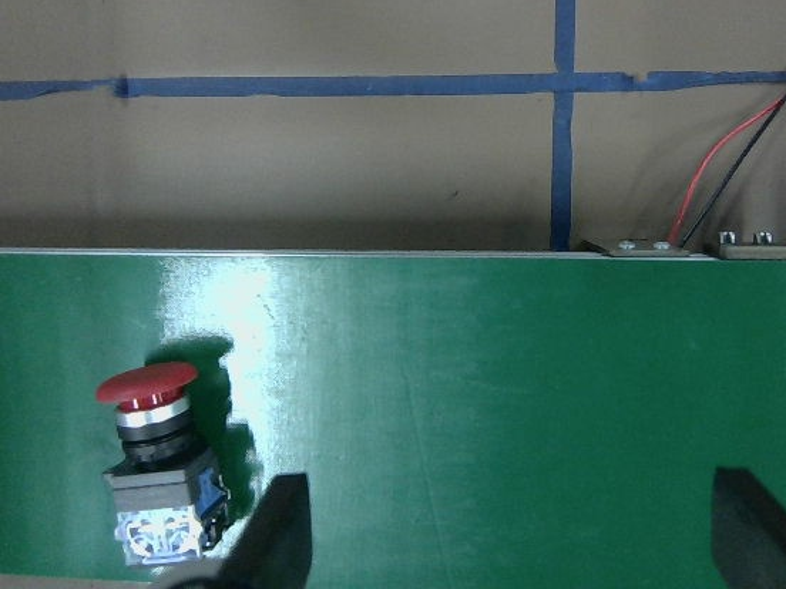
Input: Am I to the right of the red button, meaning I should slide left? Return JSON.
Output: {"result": true}
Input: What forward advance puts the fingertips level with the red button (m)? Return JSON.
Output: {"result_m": 0.11}
